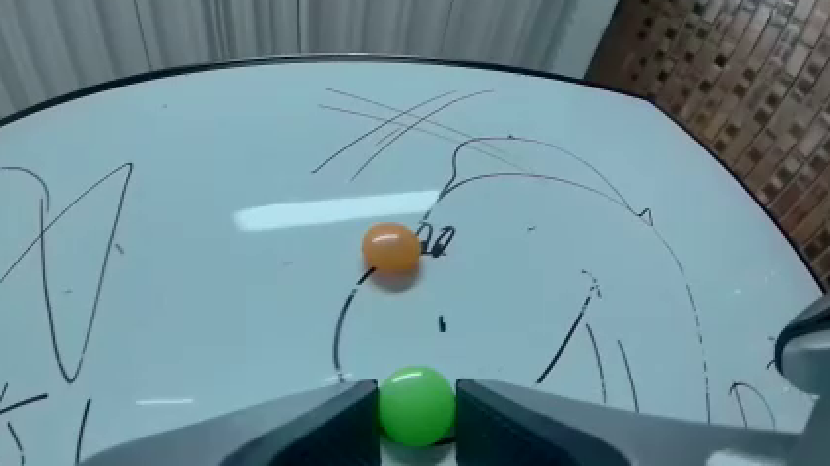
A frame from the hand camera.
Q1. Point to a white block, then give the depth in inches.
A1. I don't see any white block in this image.

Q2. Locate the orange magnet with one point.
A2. column 388, row 250

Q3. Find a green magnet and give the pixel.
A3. column 417, row 407

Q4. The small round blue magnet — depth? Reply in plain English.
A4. I can't see the small round blue magnet here.

